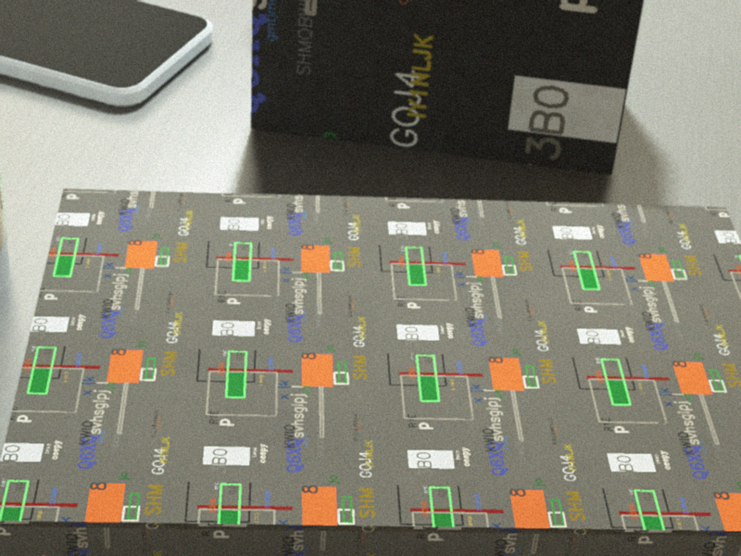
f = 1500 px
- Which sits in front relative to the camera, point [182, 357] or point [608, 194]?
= point [182, 357]
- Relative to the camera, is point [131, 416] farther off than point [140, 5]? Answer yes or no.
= No
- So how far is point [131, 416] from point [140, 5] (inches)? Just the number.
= 10.8
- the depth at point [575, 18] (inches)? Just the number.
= 20.8
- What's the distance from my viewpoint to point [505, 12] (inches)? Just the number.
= 20.9
